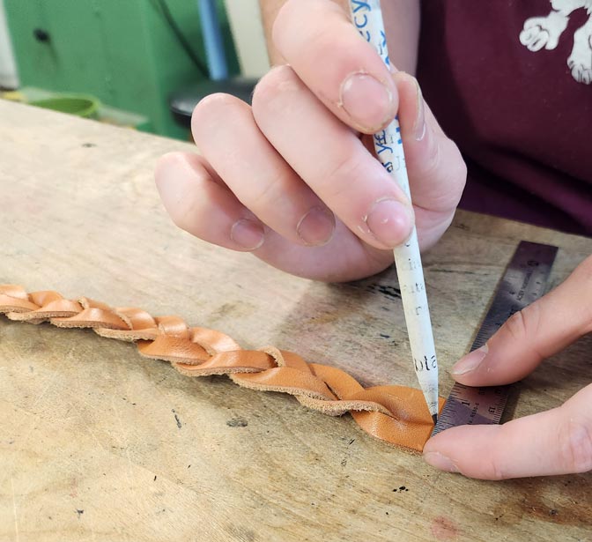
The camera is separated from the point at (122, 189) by 45.7 cm.
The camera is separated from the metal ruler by 35.5 cm.
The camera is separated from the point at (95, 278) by 38.9 cm.
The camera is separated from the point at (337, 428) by 30.9 cm.
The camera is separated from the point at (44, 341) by 35.3 cm.
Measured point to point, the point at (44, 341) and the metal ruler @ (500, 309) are 17.1 cm apart.
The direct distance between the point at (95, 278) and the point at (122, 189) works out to 7.9 cm.
